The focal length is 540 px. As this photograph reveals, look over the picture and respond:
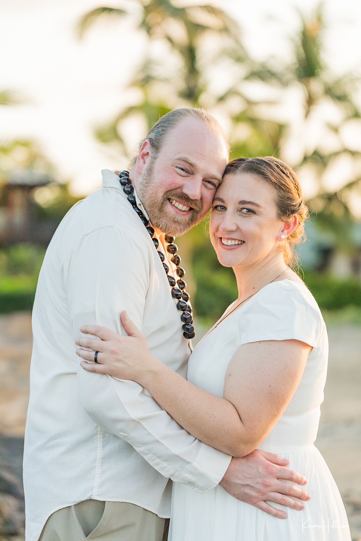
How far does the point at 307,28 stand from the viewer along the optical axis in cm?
2197

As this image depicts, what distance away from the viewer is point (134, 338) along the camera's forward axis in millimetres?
2123

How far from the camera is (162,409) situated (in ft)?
7.02

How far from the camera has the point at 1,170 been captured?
1056 centimetres

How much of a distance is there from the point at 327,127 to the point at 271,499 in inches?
880

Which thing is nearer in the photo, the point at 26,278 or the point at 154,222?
the point at 154,222

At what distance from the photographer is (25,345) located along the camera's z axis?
57.1 feet

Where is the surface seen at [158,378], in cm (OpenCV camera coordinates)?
(-9, 43, 212)

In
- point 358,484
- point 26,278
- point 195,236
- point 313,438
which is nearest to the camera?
point 313,438

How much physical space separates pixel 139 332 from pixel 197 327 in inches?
709

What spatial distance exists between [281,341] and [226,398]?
1.04 feet

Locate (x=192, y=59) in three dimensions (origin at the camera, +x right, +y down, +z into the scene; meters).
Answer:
(0.41, -7.14, 18.11)

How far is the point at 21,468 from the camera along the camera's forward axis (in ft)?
19.0

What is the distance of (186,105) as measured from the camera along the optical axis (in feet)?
55.0

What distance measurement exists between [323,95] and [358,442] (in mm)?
17015

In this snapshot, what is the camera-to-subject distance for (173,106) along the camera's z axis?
14.7 m

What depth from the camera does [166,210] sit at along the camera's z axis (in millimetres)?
2635

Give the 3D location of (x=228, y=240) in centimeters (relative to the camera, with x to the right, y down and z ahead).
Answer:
(24, -15, 270)

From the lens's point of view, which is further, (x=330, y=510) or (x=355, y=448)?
(x=355, y=448)

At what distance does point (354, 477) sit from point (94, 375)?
6101 mm

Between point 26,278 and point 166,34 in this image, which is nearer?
point 166,34

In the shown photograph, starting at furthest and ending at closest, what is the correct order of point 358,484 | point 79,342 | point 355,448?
1. point 355,448
2. point 358,484
3. point 79,342

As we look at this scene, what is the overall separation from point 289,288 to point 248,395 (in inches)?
20.2
